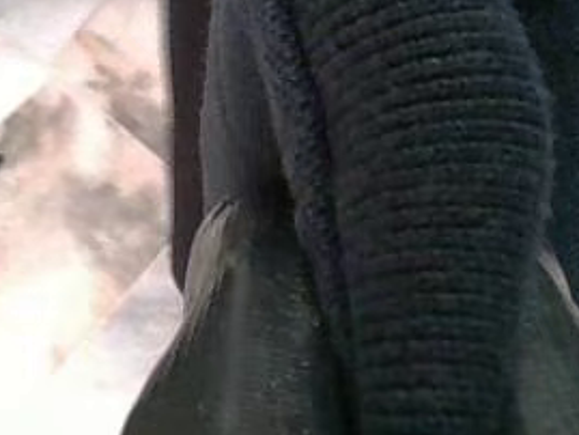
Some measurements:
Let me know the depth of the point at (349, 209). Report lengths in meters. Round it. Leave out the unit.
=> 0.06
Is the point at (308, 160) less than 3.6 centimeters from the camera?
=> No
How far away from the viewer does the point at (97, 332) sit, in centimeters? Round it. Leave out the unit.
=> 90
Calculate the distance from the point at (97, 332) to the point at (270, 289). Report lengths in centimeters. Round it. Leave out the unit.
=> 86
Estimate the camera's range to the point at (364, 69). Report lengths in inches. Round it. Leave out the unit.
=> 2
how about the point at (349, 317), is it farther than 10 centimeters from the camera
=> No
